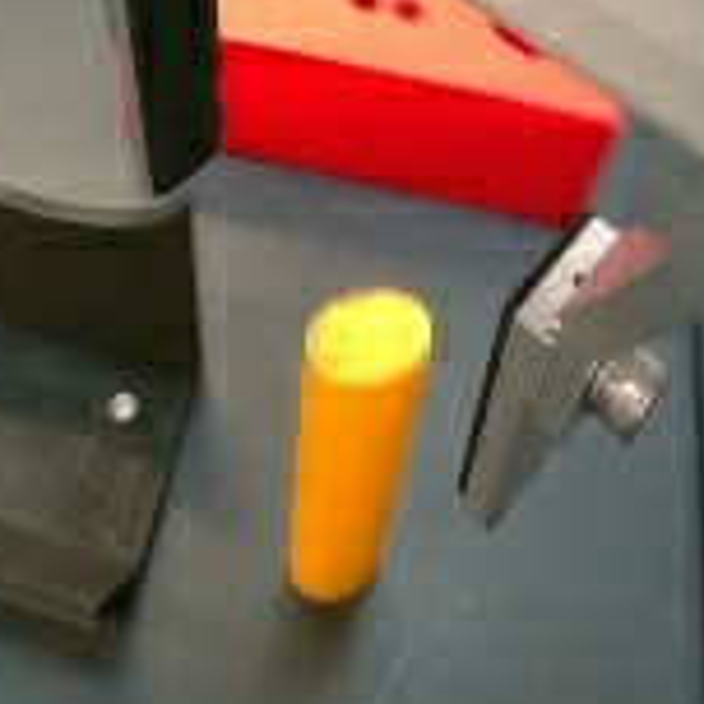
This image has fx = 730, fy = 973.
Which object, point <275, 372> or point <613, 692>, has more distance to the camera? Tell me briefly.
Point <275, 372> is further away.
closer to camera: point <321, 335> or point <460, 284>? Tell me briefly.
Point <321, 335> is nearer the lens.
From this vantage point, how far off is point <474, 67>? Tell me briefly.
Estimated at 13.3 inches.
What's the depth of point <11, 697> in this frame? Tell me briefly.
I'd estimate 9.0 inches.
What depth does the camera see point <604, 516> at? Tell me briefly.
About 11.6 inches from the camera.
